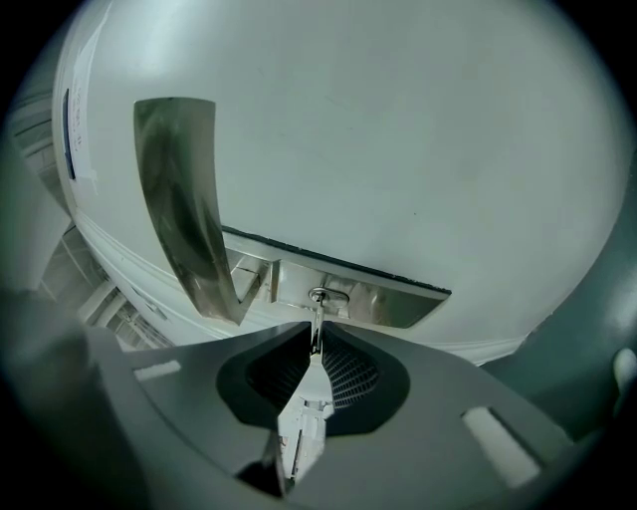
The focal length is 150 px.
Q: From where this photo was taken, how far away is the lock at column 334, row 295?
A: 14.4 cm
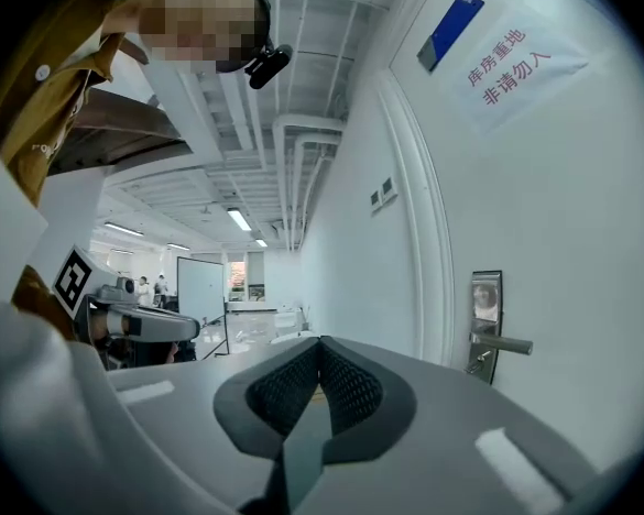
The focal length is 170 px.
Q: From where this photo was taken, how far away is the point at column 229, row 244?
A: 347.3 cm
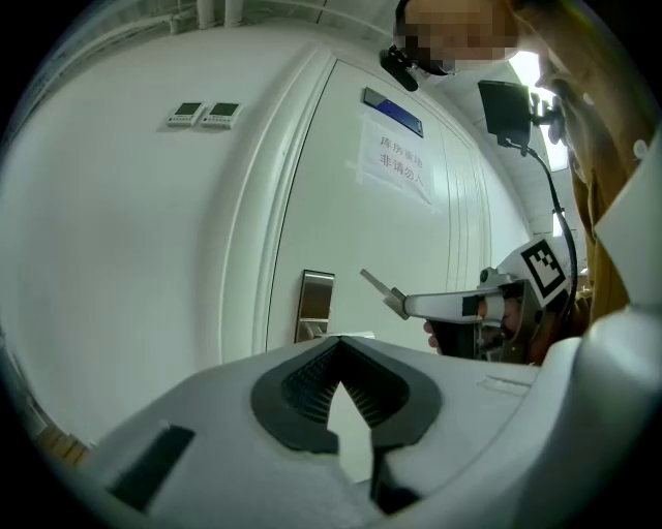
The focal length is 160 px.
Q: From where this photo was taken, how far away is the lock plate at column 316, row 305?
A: 33.7 cm
